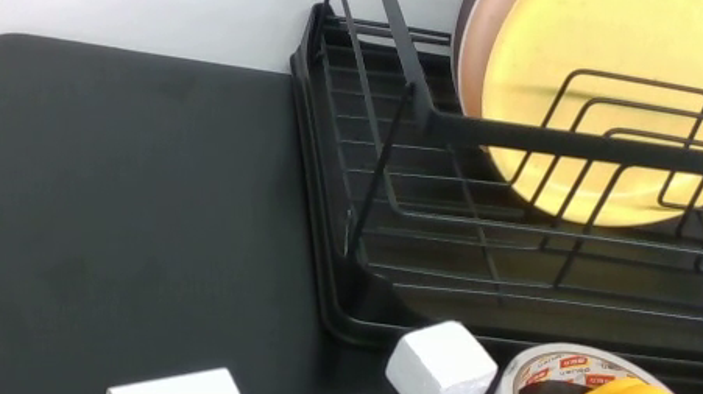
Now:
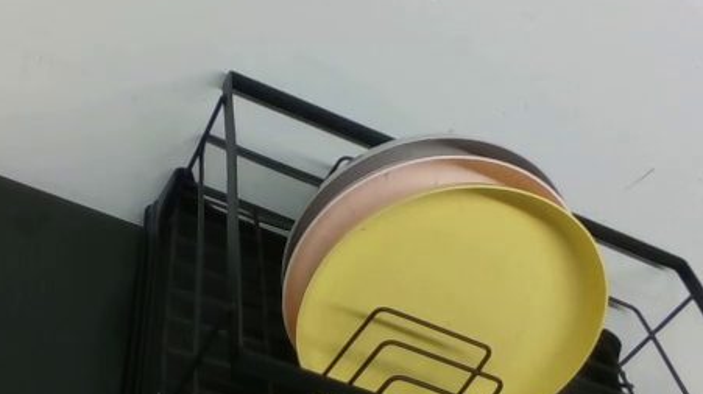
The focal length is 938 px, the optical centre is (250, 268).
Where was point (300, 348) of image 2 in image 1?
hidden
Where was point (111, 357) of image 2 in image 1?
[289, 196]
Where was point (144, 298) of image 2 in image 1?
[309, 135]
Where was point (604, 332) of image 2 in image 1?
out of view
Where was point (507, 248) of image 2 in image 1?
out of view
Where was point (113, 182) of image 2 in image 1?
[250, 36]
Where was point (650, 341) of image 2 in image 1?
out of view
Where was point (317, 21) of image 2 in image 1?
out of view
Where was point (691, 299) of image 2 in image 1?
out of view
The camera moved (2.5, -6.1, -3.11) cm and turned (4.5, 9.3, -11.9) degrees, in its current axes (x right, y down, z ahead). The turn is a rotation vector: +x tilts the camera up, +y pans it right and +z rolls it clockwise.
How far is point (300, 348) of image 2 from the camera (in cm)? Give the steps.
In image 1: hidden, so can't triangulate
Depth by eye ~ 60.9 cm
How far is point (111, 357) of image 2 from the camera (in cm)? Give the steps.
In image 1: (289, 196)
Lens distortion: small
Corrected for the turn = (289, 196) rotated by (-4.5, -9.3, 11.9) degrees = (144, 263)
Parallax in y = 263 - 357 = -94 px
Pixels from centre = 263 - 268 = -5 px
Depth = (focal length * move down - pixels from centre * move ahead) / parallax = (938 * (-6.1) - (-5) * (-3.11)) / (-94) = (-5721.8 - 15.55) / (-94) = -5737.35 / (-94) = 61.0 cm
